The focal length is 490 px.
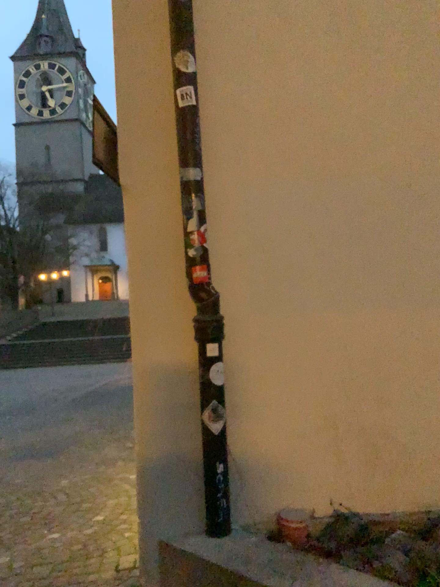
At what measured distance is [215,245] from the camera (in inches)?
81.1

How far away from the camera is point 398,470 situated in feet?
6.76

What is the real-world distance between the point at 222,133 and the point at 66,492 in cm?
378

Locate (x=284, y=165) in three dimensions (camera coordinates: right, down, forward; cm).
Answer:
(28, -52, 208)

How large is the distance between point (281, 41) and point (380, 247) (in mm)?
975

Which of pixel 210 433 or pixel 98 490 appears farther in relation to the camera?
pixel 98 490

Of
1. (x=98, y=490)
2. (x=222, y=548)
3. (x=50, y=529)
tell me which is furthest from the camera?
(x=98, y=490)

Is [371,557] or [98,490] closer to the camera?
[371,557]

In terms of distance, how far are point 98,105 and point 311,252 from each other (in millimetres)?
1094

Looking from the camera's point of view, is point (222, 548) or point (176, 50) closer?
point (222, 548)

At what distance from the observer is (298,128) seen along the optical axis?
2.08m

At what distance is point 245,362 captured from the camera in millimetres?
2061

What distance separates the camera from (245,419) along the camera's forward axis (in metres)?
2.06

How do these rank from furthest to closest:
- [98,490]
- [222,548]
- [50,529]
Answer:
[98,490] → [50,529] → [222,548]

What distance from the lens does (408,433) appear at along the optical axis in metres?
2.06

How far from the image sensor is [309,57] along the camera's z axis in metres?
2.09

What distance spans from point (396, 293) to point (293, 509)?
1.00 meters

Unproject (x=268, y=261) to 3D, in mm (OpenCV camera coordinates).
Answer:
(207, -108, 2070)

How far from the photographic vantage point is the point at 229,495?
2.02 m

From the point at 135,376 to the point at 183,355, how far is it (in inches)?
8.8

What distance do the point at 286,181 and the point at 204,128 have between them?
16.2 inches

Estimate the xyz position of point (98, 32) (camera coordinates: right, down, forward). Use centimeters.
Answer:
(-52, -109, 210)

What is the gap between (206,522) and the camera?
2000mm
